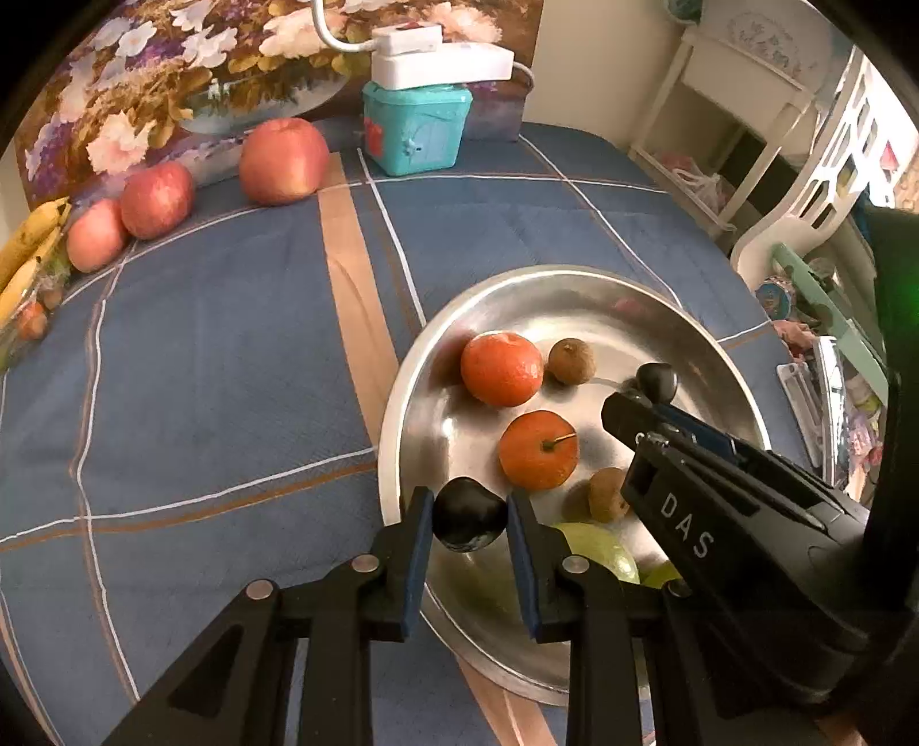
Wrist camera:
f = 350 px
Input: Estimate depth: the teal box. (in cm) Round it.
Output: Around 21 centimeters.
Input: Between the round metal bowl and the dark plum, which is nearer the lens?
Output: The dark plum.
Input: Does the dark plum stretch wider than 3.5 centimeters? (Y/N)
Output: N.
